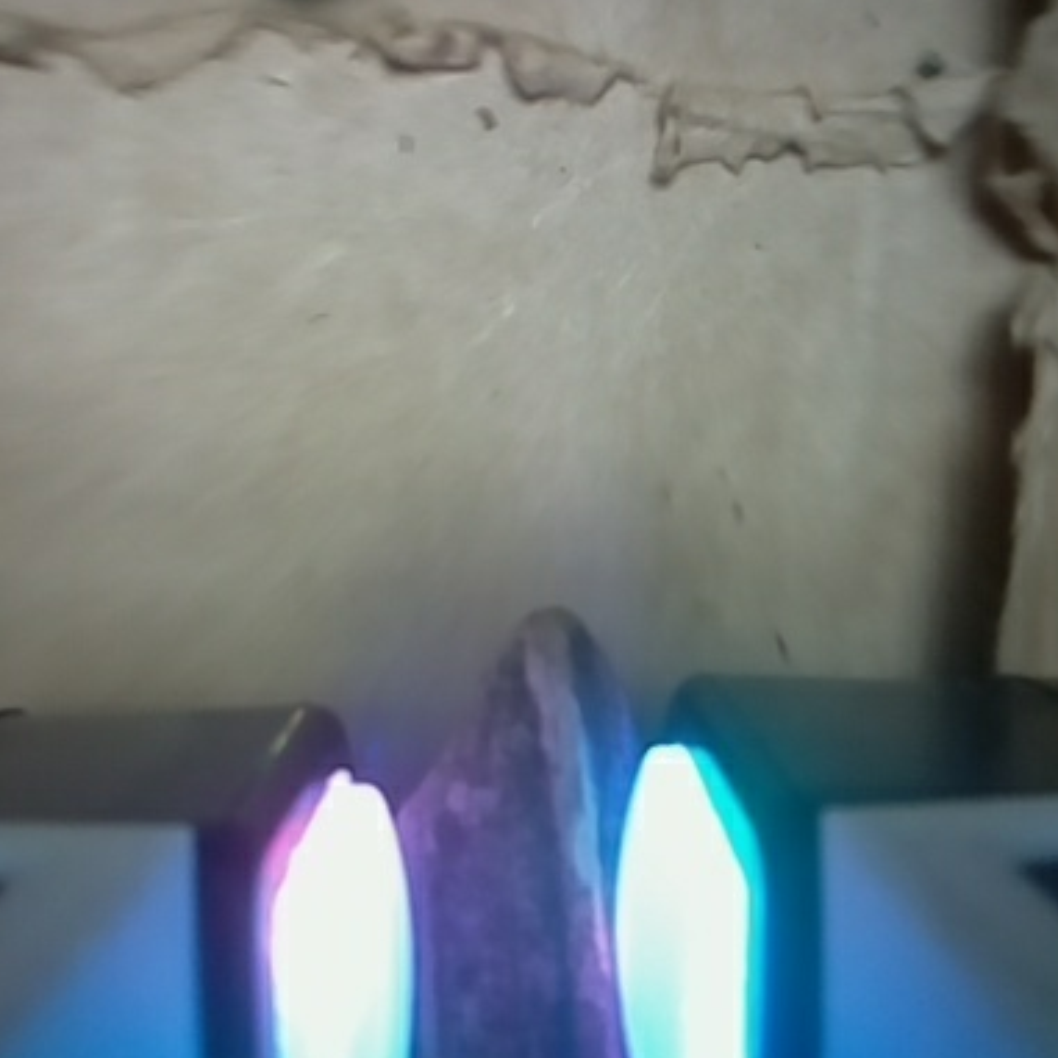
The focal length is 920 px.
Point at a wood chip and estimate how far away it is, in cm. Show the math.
Location: (517, 878)
Opposite edges: (404, 852), (615, 852)
Apparent size = 615 - 404 = 211 px
Physical size ~ 1.7 cm
Depth = focal length * physical size / apparent size = 920 * 1.7 / 211 = 7.4 cm
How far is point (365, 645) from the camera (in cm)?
7.3
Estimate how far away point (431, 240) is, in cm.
7.3
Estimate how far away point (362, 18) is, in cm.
7.2
